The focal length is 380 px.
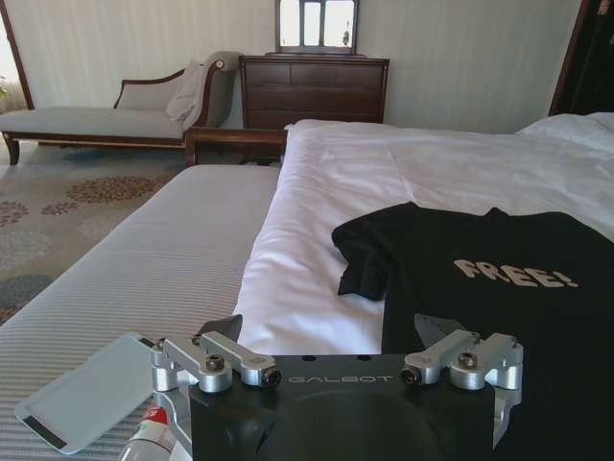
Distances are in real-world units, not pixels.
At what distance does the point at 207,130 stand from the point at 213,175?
12.62 inches

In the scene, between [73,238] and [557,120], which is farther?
[73,238]

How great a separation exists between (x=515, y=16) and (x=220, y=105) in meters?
2.570

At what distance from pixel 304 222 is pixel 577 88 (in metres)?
3.599

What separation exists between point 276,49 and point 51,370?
10.651 ft

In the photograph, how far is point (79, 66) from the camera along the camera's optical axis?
11.349 feet

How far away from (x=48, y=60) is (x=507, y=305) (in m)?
4.334

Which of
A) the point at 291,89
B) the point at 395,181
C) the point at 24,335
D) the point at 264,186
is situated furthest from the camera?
the point at 291,89

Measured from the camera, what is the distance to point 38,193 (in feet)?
8.385

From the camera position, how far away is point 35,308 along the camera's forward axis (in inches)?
29.16

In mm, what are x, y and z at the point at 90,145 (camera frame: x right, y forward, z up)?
(-1811, 3104, 748)

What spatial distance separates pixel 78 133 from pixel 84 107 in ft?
2.600

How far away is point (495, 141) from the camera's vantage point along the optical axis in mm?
1447

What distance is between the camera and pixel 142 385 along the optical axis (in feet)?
1.836

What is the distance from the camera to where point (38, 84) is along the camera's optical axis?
11.618 ft

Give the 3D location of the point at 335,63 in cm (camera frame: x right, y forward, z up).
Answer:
(19.9, 290.9, 132.7)

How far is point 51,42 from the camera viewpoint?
11.092ft

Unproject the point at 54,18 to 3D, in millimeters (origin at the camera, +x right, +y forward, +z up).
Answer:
(-2246, 3296, 1909)

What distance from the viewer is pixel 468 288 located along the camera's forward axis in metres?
0.506

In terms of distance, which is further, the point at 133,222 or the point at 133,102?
the point at 133,102

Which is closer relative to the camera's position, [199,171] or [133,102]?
[199,171]

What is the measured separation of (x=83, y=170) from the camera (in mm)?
3048

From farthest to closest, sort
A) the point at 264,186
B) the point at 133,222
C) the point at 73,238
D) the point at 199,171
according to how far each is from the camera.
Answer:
the point at 73,238, the point at 199,171, the point at 264,186, the point at 133,222
